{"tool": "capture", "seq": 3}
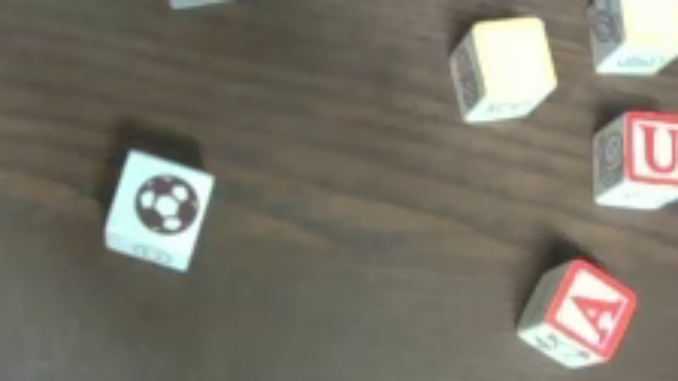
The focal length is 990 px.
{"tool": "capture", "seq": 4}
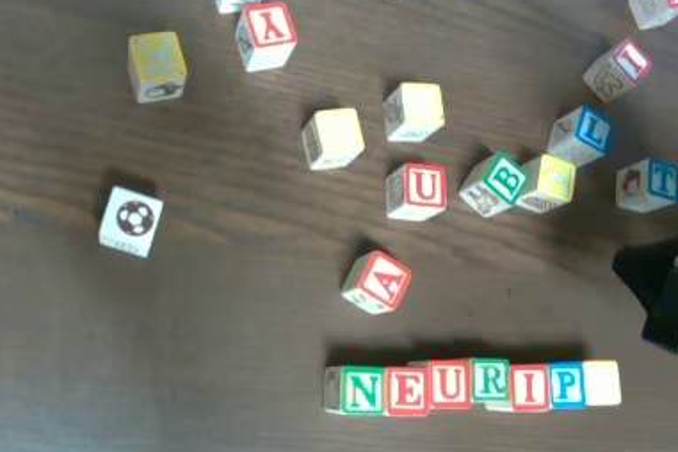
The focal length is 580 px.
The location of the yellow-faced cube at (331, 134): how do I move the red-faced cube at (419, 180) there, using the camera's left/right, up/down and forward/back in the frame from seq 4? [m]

0.060 left, 0.028 up, 0.012 back

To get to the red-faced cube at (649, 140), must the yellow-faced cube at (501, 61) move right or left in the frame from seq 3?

right

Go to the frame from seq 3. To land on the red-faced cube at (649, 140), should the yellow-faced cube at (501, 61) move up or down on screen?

down

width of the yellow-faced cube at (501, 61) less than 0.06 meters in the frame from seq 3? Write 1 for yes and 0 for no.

1

